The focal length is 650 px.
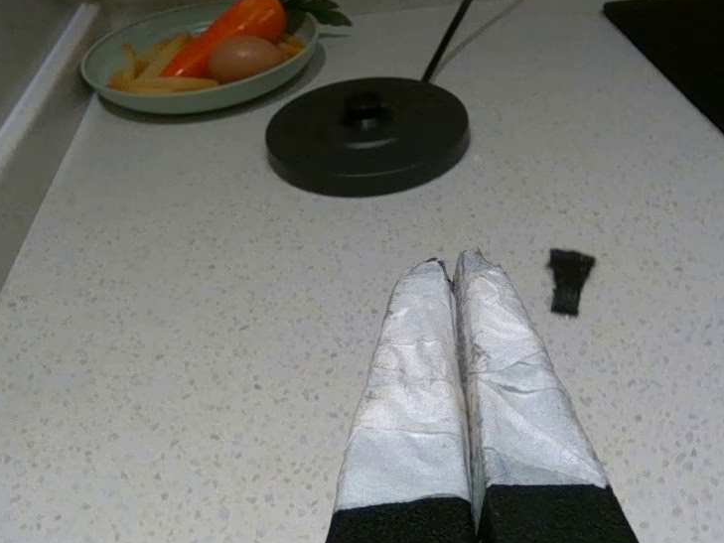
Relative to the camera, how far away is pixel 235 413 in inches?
11.21

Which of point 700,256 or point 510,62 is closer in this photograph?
point 700,256

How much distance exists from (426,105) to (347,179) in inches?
3.97

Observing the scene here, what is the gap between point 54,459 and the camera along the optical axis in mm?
274

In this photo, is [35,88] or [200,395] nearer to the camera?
[200,395]

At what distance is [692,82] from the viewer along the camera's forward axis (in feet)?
1.563

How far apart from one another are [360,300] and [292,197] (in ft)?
0.356

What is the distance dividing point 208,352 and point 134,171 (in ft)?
0.652

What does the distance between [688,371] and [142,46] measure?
536 mm

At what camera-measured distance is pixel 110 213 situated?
42.0cm

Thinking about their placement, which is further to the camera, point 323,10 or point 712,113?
point 323,10

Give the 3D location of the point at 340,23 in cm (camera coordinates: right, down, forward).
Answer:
(-1.8, -22.3, 60.0)

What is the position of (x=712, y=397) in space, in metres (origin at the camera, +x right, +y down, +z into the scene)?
(0.151, 0.054, 0.266)

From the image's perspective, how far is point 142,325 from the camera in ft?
1.090

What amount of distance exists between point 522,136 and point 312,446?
27.3 cm

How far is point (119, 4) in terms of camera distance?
0.639m

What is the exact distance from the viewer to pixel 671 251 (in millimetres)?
338

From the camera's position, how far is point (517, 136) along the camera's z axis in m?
0.444

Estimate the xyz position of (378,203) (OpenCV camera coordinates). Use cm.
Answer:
(1.1, -4.1, 39.9)

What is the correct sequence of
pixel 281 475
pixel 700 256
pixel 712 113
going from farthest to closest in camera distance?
pixel 712 113 → pixel 700 256 → pixel 281 475

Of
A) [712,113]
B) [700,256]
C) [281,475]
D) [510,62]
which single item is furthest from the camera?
[510,62]

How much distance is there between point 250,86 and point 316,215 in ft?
0.521

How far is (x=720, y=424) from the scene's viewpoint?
25.6 centimetres
